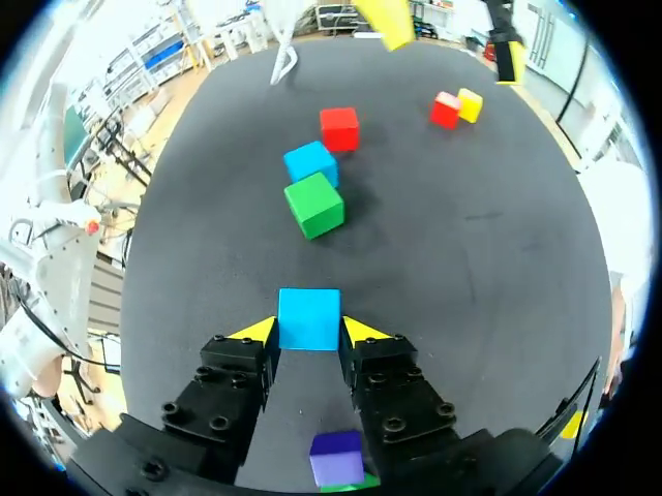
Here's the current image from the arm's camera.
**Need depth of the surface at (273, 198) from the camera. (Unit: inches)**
7.0 inches.

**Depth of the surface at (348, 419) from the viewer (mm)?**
107 millimeters.

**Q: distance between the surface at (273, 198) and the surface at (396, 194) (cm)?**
10.1 centimeters.

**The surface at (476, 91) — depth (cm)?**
22.0 centimeters.

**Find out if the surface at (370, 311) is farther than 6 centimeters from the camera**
Yes.

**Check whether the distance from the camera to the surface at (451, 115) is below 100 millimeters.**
No.

